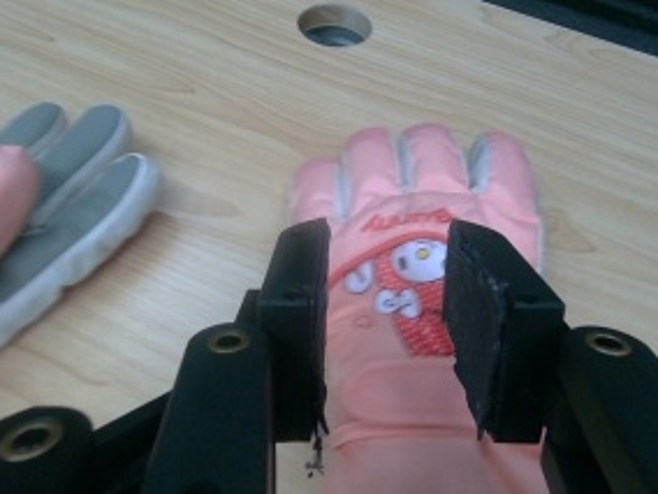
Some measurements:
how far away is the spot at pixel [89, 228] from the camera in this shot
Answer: The depth is 198 millimetres.
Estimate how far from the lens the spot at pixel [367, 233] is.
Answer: About 186 millimetres.
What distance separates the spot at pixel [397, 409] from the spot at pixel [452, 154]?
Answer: Estimated: 114 millimetres.
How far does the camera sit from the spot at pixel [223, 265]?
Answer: Its depth is about 222 millimetres.
